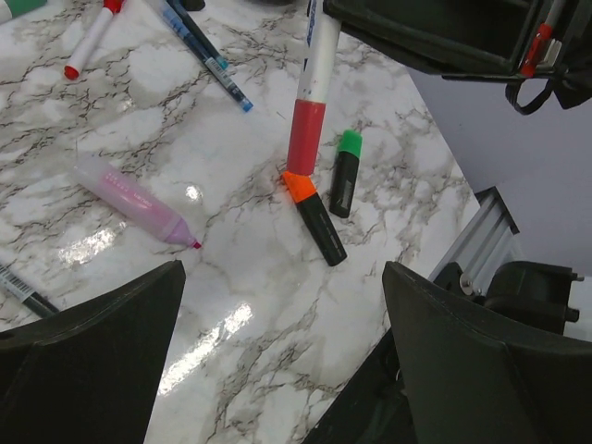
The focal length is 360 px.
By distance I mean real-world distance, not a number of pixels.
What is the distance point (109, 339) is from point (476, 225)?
57.5 centimetres

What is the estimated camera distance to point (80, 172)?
0.797 ft

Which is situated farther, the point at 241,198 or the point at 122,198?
the point at 241,198

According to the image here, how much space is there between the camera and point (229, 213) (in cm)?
31.6

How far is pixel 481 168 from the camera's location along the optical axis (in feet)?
2.01

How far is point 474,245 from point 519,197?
0.14 m

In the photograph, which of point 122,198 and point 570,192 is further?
point 570,192

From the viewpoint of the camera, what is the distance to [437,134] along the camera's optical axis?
568 mm

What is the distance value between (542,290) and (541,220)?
1.094 feet

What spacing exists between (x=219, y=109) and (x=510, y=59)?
253 mm

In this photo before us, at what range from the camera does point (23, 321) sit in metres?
0.21

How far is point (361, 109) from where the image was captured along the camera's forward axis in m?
0.47

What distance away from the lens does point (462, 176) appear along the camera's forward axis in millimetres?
577

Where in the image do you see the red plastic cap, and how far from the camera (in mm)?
(305, 139), 148 mm

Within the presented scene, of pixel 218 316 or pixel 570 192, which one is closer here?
pixel 218 316

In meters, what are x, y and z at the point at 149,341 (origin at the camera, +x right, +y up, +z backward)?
(-0.048, -0.037, -0.116)

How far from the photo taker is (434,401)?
97 mm

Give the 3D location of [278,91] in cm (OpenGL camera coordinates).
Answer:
(-2.1, 14.5, -38.7)
